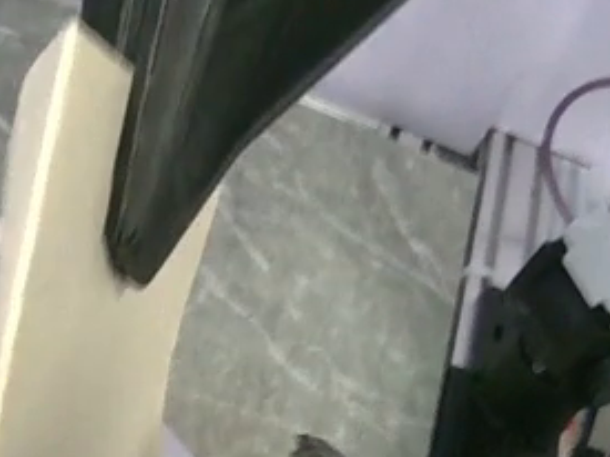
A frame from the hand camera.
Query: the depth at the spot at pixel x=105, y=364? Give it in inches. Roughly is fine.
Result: 5 in
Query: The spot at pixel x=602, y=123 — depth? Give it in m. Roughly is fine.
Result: 0.86 m
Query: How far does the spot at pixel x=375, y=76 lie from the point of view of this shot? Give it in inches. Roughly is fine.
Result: 34 in
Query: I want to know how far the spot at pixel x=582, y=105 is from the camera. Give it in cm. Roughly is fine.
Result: 85 cm
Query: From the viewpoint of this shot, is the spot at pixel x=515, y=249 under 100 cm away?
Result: yes
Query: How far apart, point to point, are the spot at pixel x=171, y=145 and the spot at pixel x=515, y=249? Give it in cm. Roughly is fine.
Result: 69 cm
